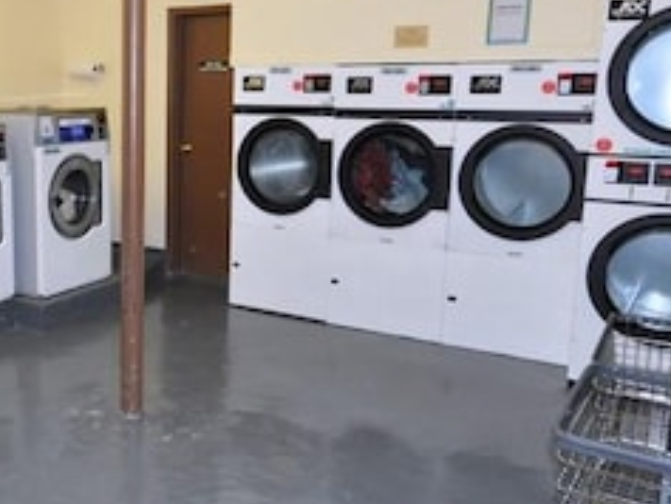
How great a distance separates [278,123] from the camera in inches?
202

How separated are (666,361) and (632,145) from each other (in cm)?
128

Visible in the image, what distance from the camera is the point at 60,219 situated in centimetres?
482

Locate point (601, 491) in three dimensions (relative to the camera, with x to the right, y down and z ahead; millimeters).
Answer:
(701, 665, 2599)

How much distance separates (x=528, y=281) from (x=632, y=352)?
4.91ft

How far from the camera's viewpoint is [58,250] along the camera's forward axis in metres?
4.81

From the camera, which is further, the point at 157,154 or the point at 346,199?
the point at 157,154

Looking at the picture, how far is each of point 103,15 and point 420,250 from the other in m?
3.15

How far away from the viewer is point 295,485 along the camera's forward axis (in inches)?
126

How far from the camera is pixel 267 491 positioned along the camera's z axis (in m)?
3.12

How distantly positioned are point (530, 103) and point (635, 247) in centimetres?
90

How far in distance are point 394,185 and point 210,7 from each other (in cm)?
195

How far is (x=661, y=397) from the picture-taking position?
118 inches

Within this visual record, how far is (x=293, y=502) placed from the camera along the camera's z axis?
3065mm

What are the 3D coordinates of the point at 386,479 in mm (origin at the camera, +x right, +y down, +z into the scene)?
(153, 870, 3322)

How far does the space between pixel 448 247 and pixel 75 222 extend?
2.29 metres

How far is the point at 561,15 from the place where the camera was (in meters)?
4.67

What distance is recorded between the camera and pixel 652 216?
13.7ft

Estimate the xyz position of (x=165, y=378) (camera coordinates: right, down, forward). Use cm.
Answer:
(-90, 65, 413)
